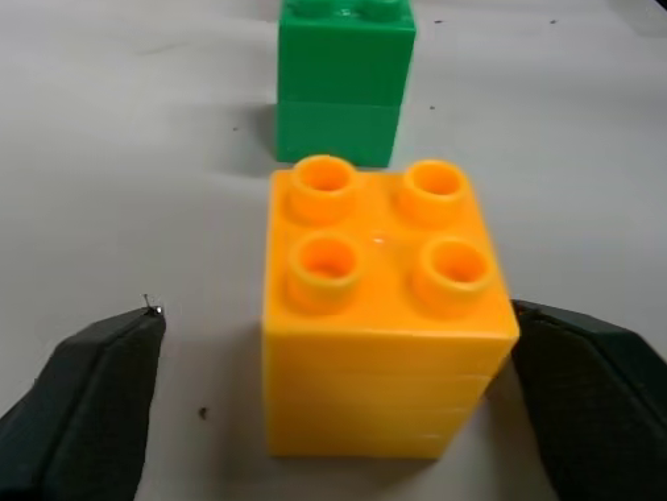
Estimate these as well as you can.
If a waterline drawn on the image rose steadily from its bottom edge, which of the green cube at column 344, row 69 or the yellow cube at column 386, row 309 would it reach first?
the yellow cube
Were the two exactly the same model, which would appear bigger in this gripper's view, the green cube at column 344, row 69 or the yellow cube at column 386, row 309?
the yellow cube
